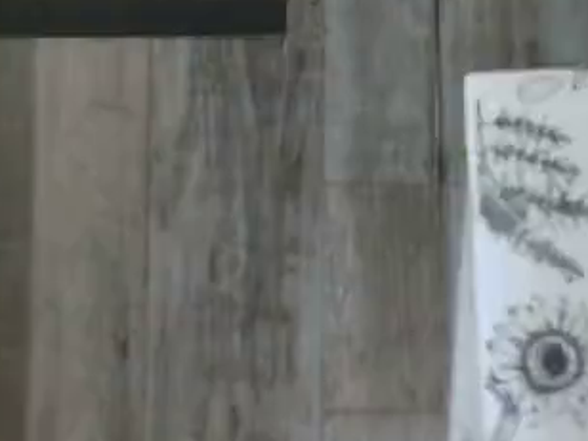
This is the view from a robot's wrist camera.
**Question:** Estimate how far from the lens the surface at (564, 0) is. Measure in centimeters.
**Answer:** Looks like 47.9cm.

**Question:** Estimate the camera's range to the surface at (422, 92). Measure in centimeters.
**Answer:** The depth is 48.2cm.

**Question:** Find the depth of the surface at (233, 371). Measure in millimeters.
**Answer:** Looks like 488mm.

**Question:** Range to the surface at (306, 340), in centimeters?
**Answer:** The depth is 48.7cm.

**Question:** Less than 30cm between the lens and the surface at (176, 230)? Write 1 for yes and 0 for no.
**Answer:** 0

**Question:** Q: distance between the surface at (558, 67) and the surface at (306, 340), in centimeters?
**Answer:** Around 15.8cm, point to point.

